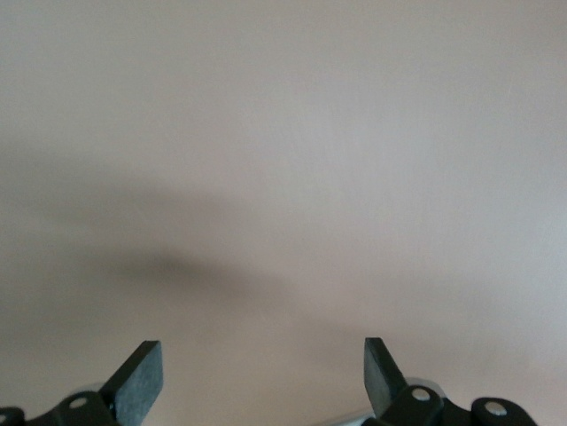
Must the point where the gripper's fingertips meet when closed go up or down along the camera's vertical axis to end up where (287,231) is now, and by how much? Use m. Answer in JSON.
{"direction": "up", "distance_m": 0.049}

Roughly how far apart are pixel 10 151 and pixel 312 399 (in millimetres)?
350

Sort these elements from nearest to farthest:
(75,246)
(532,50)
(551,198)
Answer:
(75,246) < (532,50) < (551,198)

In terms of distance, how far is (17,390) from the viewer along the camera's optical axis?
0.301m

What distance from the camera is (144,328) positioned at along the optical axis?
1.011 feet

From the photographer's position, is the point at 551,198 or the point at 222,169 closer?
the point at 222,169

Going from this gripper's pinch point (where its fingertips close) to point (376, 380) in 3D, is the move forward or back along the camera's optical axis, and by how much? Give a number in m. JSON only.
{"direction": "back", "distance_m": 0.036}

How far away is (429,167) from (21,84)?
342 mm

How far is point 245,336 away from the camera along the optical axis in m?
0.326

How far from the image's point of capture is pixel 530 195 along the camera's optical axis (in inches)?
13.56

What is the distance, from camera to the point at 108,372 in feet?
1.020

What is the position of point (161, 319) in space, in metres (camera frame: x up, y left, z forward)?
(-0.092, 0.112, 0.309)

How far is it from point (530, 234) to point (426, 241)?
0.118 meters

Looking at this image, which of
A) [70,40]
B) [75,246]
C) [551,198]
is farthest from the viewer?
[551,198]

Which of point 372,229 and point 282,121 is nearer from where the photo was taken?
point 282,121

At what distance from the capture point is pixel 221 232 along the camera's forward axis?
0.301 meters

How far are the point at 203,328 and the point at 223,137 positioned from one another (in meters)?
0.174

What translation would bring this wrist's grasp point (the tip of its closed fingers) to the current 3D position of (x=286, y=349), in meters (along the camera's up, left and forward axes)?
(-0.067, -0.011, 0.171)

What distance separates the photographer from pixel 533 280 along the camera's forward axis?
1.203 ft

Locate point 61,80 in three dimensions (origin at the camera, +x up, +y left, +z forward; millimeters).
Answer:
(103, 170, 258)

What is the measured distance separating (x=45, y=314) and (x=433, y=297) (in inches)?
14.26

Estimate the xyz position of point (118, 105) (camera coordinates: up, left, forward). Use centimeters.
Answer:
(8.7, 13.2, 26.7)

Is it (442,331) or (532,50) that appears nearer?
(532,50)

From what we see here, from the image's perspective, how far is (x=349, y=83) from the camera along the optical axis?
11.53 inches

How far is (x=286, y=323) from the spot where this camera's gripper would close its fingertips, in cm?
17.1

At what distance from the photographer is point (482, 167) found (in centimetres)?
32.9

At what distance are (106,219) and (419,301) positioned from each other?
0.304 m
